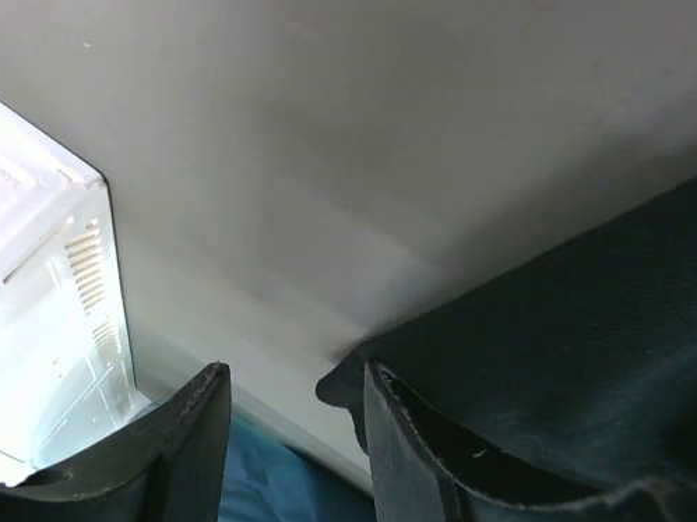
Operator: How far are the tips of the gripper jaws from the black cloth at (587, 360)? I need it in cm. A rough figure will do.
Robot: 7
